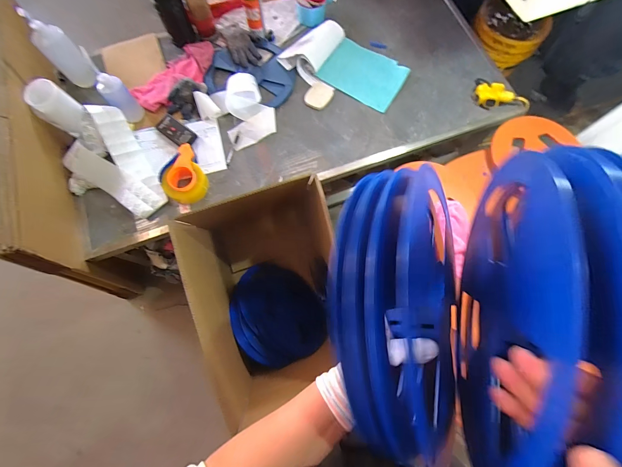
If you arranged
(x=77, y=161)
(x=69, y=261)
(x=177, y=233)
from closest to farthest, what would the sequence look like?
(x=177, y=233) → (x=69, y=261) → (x=77, y=161)

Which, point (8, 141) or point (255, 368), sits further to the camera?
point (255, 368)

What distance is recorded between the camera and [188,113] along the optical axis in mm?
1006

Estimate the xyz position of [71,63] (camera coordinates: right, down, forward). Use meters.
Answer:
(-0.831, -0.591, 0.990)

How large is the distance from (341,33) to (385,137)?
45.2 cm

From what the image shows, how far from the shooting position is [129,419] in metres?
1.512

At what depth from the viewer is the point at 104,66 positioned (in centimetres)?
109.8

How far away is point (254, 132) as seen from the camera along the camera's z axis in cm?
100.1

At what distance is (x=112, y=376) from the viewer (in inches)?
52.51

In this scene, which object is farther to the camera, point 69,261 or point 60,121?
point 60,121

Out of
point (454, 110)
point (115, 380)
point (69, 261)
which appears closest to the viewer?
point (69, 261)

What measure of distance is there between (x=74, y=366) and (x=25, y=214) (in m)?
0.825

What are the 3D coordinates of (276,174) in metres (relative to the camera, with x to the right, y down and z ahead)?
(-0.118, -0.201, 0.966)

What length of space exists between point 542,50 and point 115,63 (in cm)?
217.5

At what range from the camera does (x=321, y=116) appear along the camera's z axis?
3.296 feet

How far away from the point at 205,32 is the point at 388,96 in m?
0.726

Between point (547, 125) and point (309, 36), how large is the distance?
2.848ft

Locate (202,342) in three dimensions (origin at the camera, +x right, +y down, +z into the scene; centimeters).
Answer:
(-26.5, 26.6, 69.8)

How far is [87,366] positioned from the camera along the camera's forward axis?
1.230 m

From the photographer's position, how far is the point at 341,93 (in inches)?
40.04

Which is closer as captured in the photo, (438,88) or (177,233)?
(177,233)

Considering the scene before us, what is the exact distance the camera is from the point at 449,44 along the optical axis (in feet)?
3.585

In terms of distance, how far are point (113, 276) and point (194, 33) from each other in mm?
960
